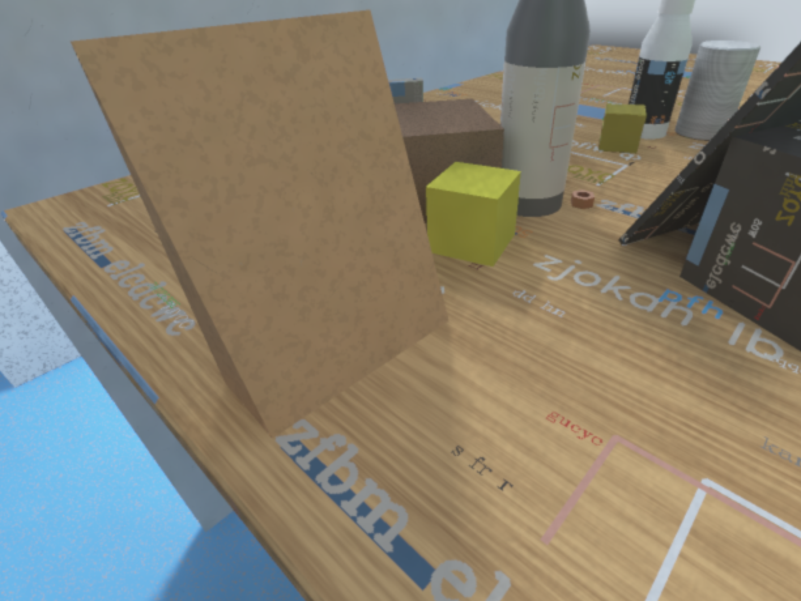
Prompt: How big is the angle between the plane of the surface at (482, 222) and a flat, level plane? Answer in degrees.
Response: 90 degrees

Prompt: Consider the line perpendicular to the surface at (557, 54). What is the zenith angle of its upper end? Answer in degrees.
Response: 90 degrees

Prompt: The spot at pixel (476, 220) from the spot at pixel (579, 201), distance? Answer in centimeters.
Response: 11.9cm

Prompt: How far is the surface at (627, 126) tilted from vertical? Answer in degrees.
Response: 0 degrees

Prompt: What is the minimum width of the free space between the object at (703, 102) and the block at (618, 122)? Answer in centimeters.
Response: 5.7cm

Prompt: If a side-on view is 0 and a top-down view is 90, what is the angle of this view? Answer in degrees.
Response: 37 degrees

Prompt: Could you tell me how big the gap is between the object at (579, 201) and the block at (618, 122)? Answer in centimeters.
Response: 12.3cm

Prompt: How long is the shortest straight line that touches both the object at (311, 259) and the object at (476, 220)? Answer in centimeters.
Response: 4.6cm

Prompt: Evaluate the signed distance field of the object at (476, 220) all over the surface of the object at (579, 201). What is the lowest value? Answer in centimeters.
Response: 6.7cm

